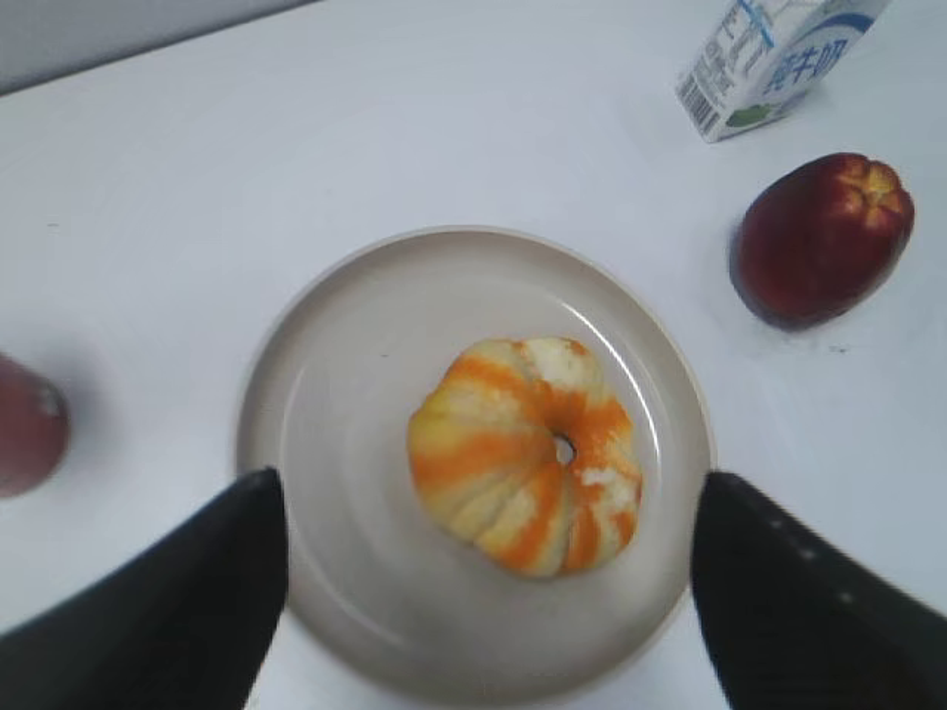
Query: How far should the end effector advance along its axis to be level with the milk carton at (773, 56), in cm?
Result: 30.9 centimeters
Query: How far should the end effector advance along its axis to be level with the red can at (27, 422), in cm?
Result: 18.0 centimeters
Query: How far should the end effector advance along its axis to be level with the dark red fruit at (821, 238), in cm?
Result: 24.3 centimeters
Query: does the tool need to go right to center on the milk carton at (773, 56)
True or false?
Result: true
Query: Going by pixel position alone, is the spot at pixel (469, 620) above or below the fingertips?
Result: below
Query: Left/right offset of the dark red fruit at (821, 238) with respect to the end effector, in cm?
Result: 16.1 centimeters right
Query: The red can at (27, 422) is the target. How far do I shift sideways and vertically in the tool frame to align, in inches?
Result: 7.8 inches left, 2.9 inches down
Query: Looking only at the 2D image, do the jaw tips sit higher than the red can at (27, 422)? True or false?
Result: false
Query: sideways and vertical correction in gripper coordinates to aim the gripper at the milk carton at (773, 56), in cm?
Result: 15.0 centimeters right, 7.5 centimeters up
